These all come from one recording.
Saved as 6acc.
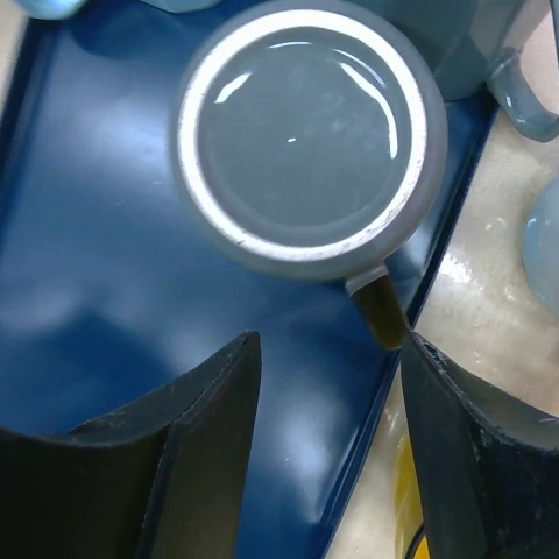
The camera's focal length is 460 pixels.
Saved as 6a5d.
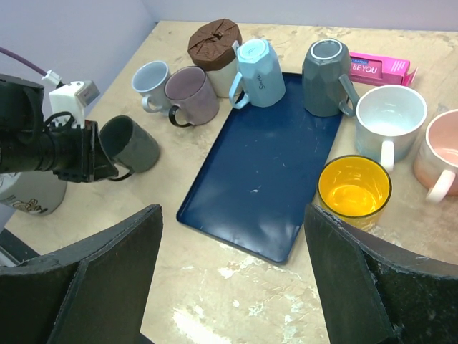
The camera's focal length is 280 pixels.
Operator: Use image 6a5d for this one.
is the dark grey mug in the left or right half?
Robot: right
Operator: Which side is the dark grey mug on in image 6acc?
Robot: right
